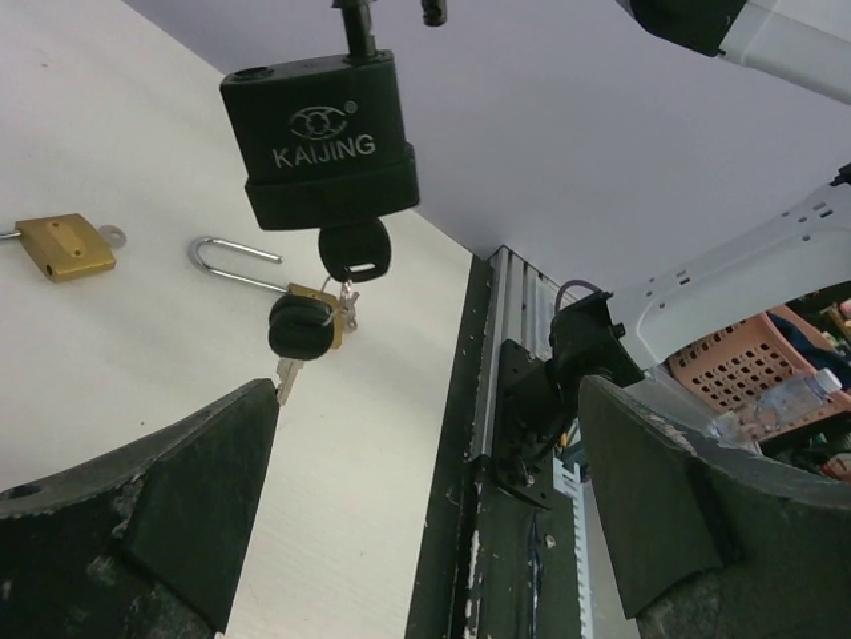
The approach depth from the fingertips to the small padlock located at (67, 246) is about 17.5 cm.
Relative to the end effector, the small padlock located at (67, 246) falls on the left.
